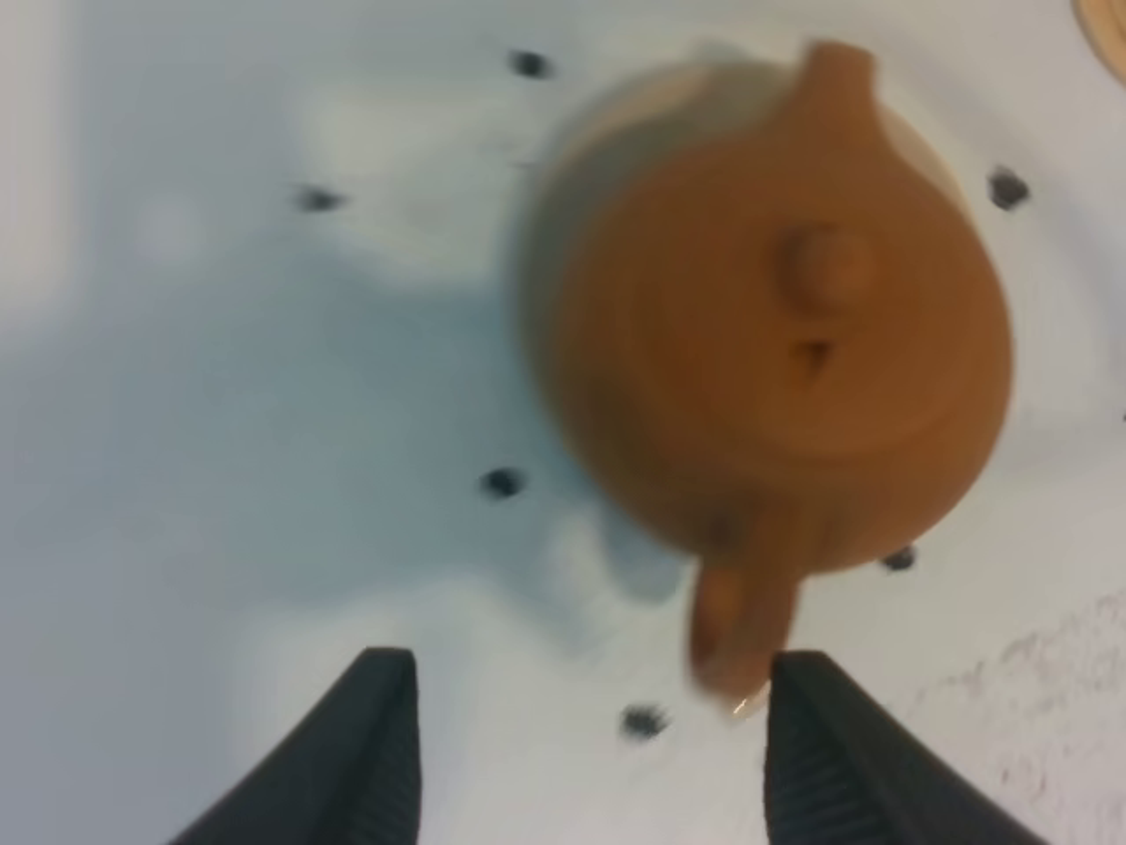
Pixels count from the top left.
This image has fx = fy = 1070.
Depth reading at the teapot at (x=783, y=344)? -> It's roughly 0.172 metres from the lens.
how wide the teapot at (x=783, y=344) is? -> The teapot at (x=783, y=344): about 0.079 metres.
